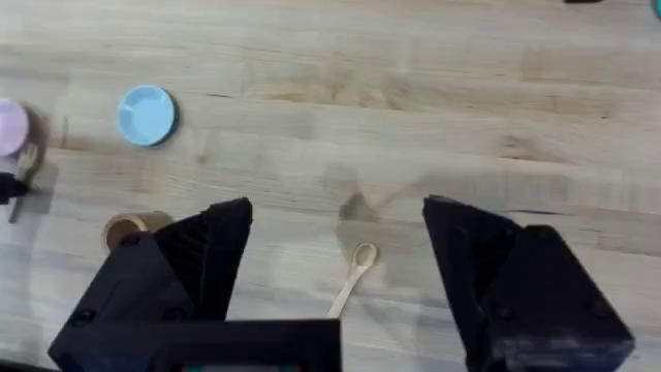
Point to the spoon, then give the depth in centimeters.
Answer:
[351, 279], 44.9 centimeters

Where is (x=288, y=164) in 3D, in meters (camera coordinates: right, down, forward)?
(-0.057, -0.020, 0.469)

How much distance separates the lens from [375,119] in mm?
458

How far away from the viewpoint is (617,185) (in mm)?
420

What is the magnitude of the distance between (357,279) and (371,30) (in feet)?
0.996

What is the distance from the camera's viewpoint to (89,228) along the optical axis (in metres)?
0.498

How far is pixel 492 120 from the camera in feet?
1.447

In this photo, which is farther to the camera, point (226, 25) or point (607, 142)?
point (226, 25)

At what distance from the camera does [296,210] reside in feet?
1.522

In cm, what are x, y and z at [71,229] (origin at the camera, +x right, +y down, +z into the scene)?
(-35.0, 6.6, 50.2)

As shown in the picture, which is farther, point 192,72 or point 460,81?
point 192,72

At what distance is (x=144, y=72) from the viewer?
19.74 inches

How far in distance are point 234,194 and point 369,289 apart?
0.202 m

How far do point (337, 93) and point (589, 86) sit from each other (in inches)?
11.38

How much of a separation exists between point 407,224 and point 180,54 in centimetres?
36.6

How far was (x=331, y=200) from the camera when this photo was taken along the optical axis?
0.459 meters

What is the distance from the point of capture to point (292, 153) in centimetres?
46.9
